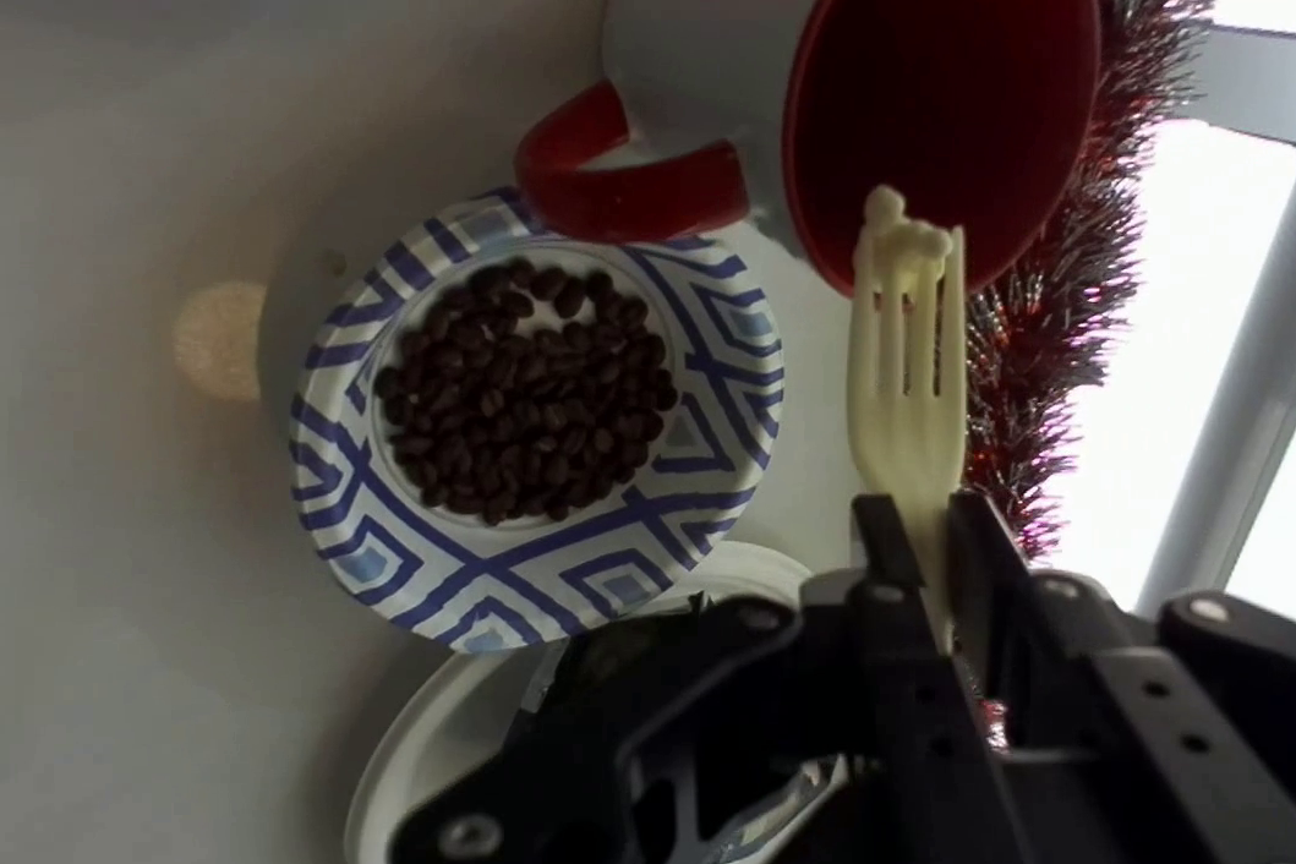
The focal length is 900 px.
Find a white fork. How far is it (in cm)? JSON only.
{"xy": [907, 433], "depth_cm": 17.1}
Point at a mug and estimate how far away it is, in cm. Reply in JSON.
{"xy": [742, 74], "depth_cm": 18.1}
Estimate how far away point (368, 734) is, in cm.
32.1
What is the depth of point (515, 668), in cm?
31.7
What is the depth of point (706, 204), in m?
0.186
